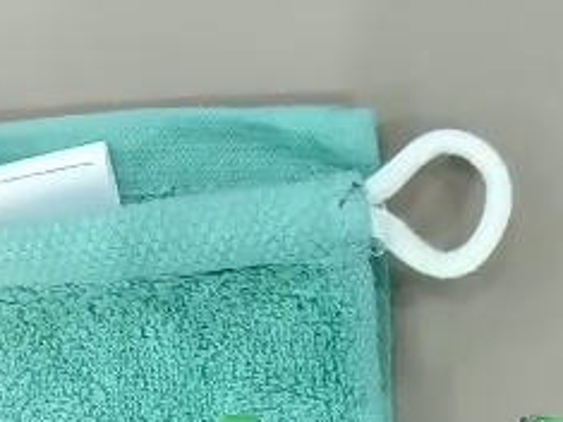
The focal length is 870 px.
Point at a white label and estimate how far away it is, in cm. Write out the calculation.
Position in the image: (70, 181)
Edges: (39, 157), (52, 218)
Apparent size = √((52 − 39)² + (218 − 157)²) = 62 px
True size ≈ 1.3 cm
Depth = focal length × true size ÷ apparent size = 870 × 1.3 ÷ 62 = 18.2 cm
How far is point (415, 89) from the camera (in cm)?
17.3
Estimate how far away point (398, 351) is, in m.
0.184
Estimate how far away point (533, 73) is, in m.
0.172
